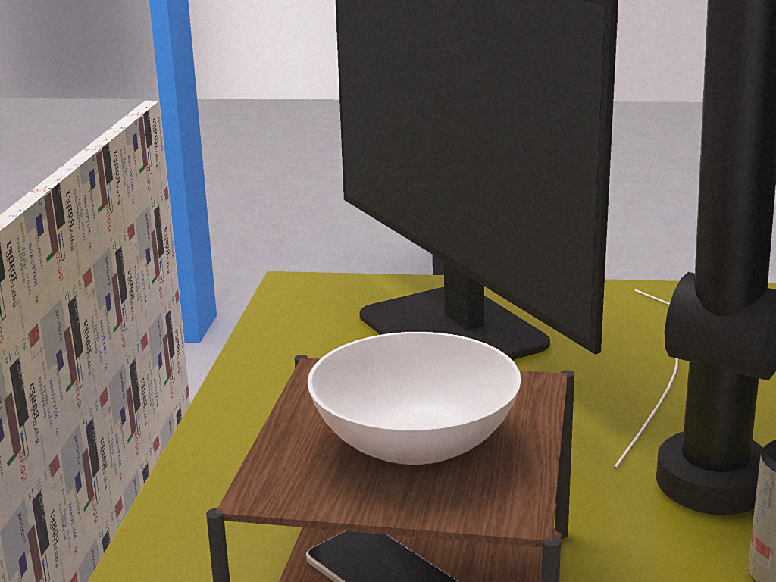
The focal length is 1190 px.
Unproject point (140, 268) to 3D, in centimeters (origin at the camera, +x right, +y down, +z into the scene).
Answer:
(-32.8, -3.0, 157.4)

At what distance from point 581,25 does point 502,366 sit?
379 mm

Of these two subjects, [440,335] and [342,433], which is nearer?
[342,433]

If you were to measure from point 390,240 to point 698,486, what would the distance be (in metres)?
2.732

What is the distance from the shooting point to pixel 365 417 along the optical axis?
94.5 centimetres

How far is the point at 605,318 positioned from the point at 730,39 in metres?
0.625

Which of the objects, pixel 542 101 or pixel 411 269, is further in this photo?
pixel 411 269

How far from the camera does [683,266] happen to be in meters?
3.533

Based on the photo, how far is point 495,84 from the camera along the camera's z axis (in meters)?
1.281

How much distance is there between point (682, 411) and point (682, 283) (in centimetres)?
25.6

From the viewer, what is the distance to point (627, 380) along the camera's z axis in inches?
53.58

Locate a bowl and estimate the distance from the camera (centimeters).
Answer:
[414, 394], 96.8 centimeters

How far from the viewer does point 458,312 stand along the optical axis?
1.482m

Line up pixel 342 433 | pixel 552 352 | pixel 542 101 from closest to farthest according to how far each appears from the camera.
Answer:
pixel 342 433 → pixel 542 101 → pixel 552 352

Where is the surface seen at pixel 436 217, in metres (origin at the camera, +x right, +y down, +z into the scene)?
(0.060, -0.090, 1.461)

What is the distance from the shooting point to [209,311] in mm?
3206

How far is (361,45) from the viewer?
1546mm

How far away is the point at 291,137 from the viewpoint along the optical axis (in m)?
4.946
